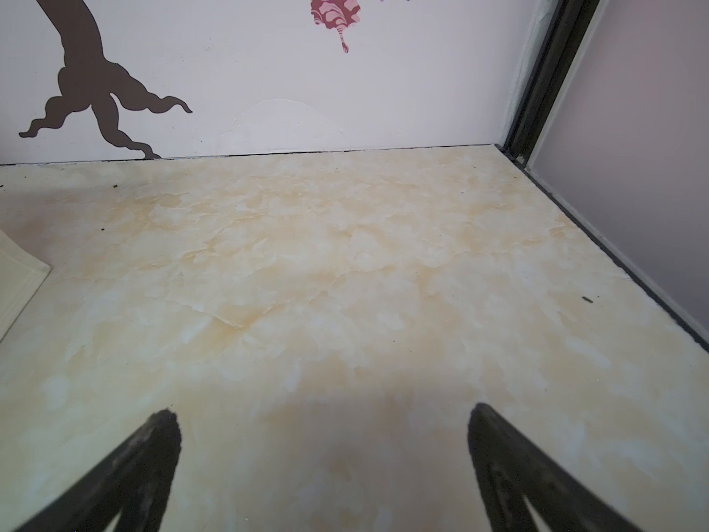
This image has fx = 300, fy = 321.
### Depth of the surface at x=202, y=127 from the viewer? Measure in millimeters. Answer in a sentence.
Measured from the camera, the surface at x=202, y=127 is 418mm away.

### Please compare the surface at x=523, y=448 and the surface at x=300, y=472 and say which is nearer to the camera. Answer in a sentence.
Of the surface at x=300, y=472 and the surface at x=523, y=448, the one nearer the lens is the surface at x=523, y=448.

### Compared with the surface at x=508, y=164, is the surface at x=58, y=311 farther from the camera? Reply YES or NO.
NO

### Between the surface at x=202, y=127 and the surface at x=523, y=448, what's the distance? Measure in millimeters. Answer in a sentence.
The vector from the surface at x=202, y=127 to the surface at x=523, y=448 has a length of 491mm.

